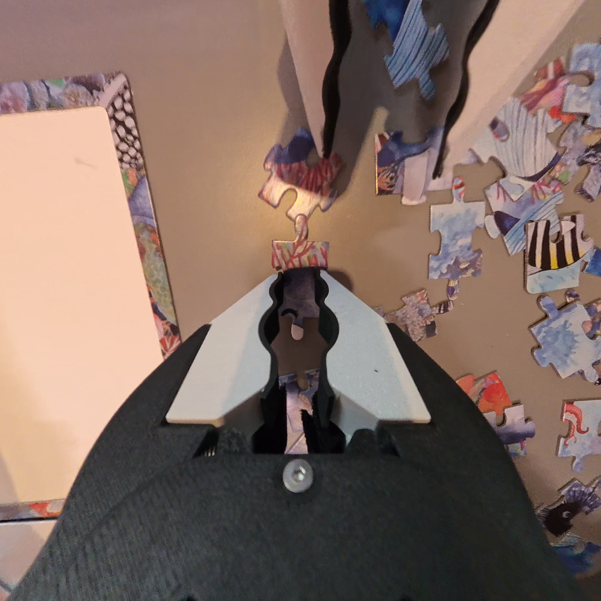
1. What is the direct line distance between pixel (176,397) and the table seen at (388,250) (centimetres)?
14.6 centimetres.
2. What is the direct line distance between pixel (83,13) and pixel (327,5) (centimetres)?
15.2 centimetres.
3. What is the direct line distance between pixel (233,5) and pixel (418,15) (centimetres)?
10.1 centimetres.
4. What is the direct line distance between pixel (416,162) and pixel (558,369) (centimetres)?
17.7 centimetres.
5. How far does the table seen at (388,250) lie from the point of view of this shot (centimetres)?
16.5 centimetres.
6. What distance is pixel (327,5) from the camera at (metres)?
0.083 metres.
